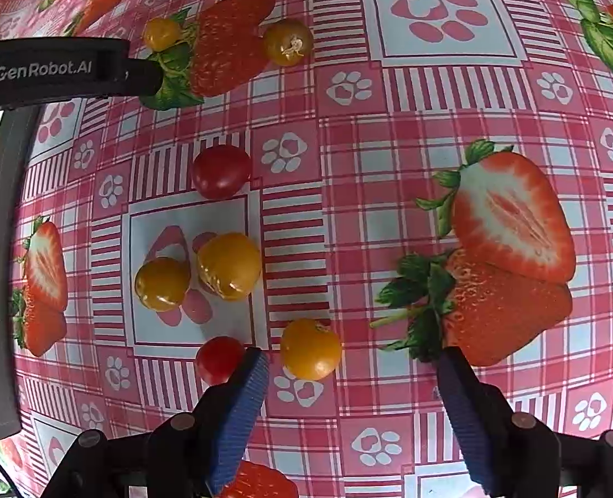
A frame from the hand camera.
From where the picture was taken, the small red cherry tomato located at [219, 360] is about 4.7 inches away.
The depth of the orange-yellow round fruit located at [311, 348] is 4.4 inches.
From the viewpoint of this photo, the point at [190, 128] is 6.0 inches away.
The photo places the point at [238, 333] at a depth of 5.3 inches.
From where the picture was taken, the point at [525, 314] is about 4.3 inches away.
